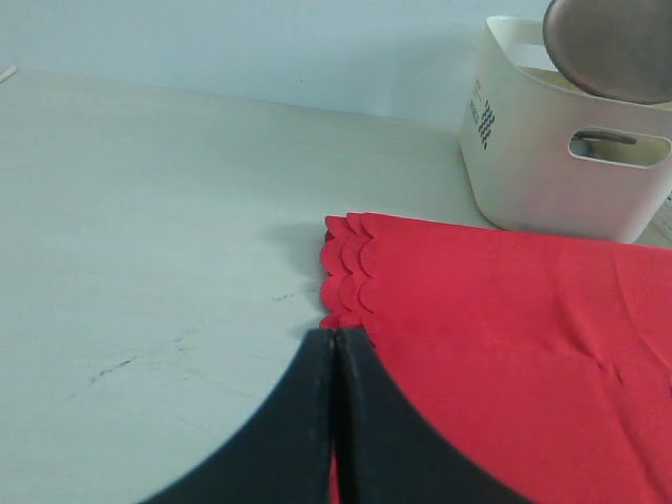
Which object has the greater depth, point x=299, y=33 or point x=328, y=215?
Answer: point x=299, y=33
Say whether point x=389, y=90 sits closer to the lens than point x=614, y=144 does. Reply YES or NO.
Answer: NO.
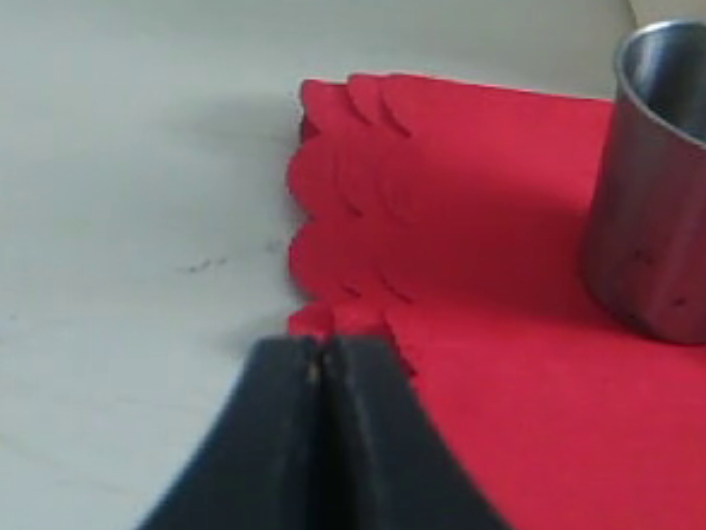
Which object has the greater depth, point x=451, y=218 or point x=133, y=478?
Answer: point x=451, y=218
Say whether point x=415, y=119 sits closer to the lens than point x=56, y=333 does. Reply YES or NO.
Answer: NO.
